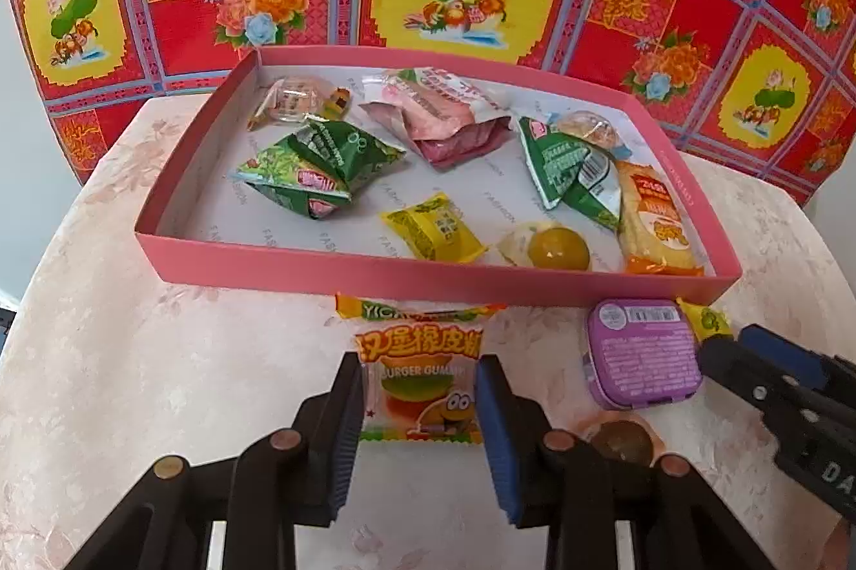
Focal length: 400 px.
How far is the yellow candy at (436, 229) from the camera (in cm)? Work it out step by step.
Actual size ≈ 2.5 cm
Edge pixels: (411, 249), (459, 213)
Apparent size = √((459 - 411)² + (249 - 213)²) = 60 px
Distance = focal length · actual size / apparent size = 400 · 2.5 / 60 = 16.7 cm
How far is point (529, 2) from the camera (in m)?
0.20
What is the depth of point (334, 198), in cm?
15.5
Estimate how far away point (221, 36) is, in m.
0.21
